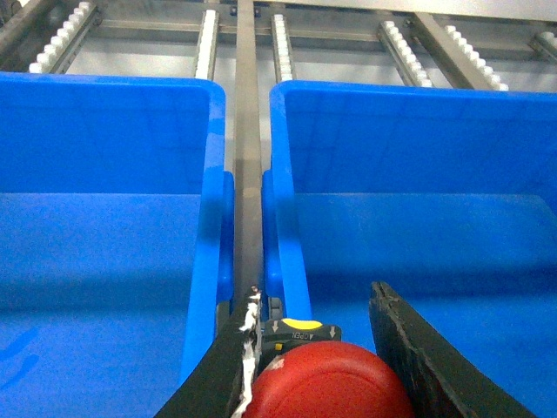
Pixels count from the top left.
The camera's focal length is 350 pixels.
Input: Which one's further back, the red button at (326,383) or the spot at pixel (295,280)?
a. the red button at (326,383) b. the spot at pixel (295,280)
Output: b.
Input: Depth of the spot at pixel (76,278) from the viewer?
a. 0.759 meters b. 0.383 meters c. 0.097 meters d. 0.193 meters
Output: b.
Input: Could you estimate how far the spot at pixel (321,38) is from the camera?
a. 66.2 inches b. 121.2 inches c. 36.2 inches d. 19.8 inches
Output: c.
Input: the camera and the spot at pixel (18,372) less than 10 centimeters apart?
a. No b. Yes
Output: a.
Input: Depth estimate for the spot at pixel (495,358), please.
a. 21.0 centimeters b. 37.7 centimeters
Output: b.
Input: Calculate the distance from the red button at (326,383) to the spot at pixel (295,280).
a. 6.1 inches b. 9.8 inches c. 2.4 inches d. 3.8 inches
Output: a.
